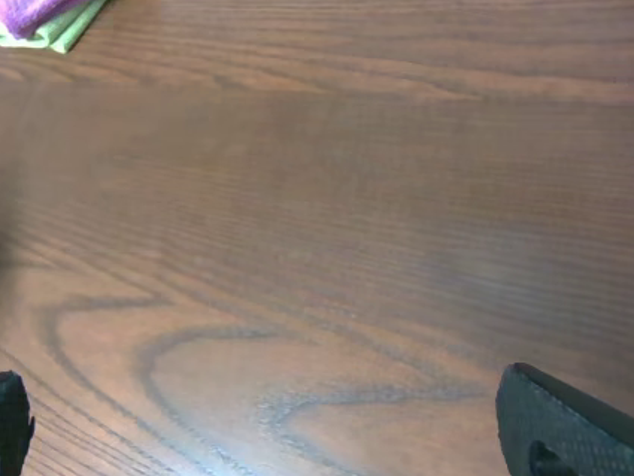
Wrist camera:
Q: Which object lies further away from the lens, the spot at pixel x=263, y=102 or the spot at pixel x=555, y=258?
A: spot at pixel x=263, y=102
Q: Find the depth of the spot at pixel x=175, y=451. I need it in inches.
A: 11.0
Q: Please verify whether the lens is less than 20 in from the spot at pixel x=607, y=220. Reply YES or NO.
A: YES
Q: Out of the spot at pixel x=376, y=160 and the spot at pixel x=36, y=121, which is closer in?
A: spot at pixel x=376, y=160
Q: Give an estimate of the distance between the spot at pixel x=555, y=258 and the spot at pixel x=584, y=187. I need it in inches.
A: 1.8
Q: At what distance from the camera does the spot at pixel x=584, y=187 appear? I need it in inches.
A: 11.2
